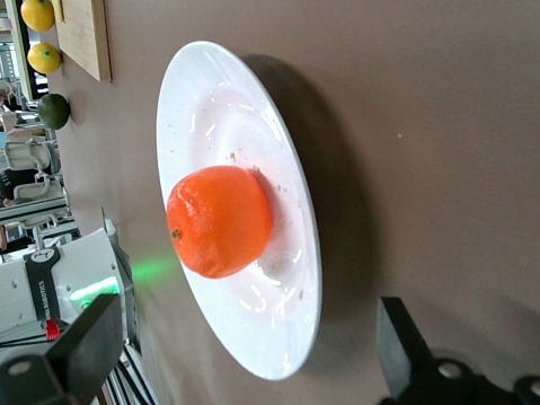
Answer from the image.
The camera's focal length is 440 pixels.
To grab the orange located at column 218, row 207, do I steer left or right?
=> left
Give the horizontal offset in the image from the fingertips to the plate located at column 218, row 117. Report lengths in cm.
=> 3.3 cm left
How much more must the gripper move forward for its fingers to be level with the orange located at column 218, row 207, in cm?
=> 10.0 cm
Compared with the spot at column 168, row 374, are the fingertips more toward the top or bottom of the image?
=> top
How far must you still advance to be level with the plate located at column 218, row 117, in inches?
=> 6.0 in
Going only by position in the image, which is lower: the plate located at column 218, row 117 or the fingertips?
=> the fingertips
